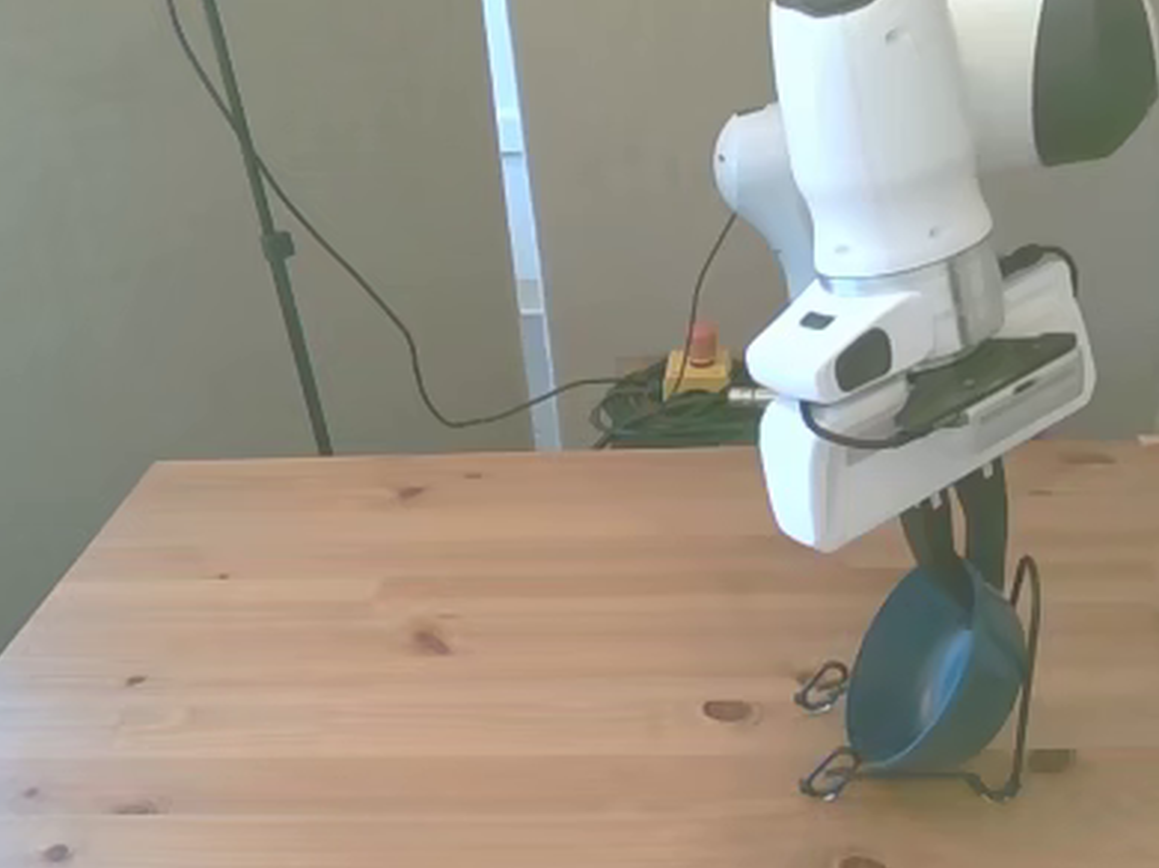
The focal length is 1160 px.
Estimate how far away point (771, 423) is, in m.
0.57
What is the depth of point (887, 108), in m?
0.50
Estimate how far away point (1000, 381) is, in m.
0.60
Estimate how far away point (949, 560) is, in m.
0.63
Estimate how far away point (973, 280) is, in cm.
54.3
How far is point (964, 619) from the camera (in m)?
0.65
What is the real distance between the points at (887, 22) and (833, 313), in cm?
12.9
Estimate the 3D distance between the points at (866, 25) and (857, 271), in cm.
10.6
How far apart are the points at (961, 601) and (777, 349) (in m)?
0.19
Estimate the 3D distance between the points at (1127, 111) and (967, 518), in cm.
22.0
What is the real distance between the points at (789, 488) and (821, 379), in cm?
6.3
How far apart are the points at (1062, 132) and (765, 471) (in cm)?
21.9
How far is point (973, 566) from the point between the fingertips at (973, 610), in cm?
2.6
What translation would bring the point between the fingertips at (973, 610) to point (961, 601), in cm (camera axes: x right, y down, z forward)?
-1.2, -0.6, -2.3
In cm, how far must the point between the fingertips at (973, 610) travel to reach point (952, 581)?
4.1
